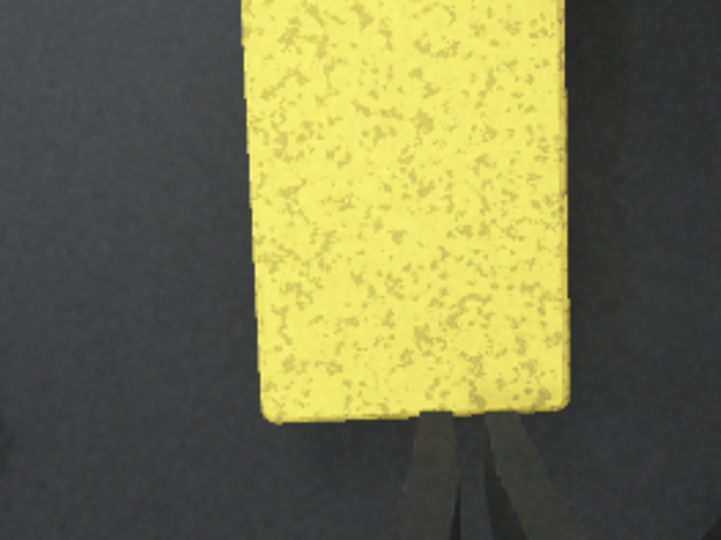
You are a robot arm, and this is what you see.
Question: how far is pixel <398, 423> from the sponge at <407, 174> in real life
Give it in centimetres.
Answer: 7.9

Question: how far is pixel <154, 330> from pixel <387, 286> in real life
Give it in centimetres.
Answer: 7.3

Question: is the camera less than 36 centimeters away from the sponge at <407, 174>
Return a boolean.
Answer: True

